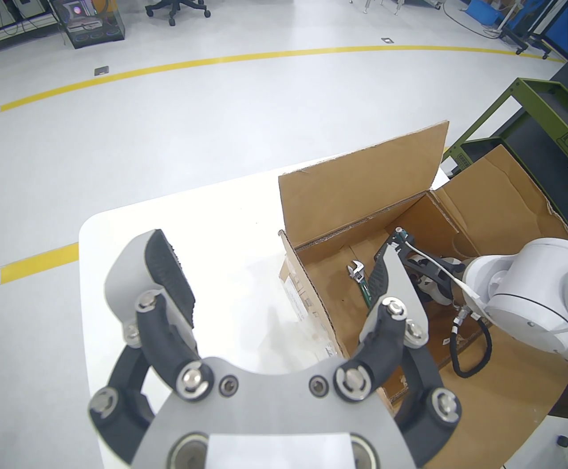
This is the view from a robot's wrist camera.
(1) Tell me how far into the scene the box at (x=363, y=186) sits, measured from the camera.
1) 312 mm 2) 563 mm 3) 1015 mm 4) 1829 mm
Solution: 1
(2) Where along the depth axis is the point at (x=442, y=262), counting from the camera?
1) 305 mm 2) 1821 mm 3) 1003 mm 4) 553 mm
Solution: 1
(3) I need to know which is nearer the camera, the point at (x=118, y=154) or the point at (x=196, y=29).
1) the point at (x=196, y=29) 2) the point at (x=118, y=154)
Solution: 2
